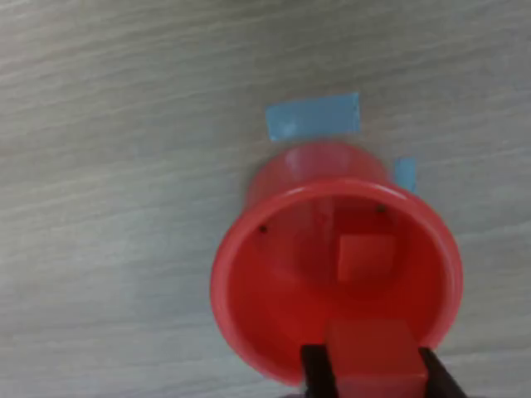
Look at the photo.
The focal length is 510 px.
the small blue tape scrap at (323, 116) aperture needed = 2 cm.
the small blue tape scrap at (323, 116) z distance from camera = 24 cm.
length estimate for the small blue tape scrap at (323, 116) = 4 cm.
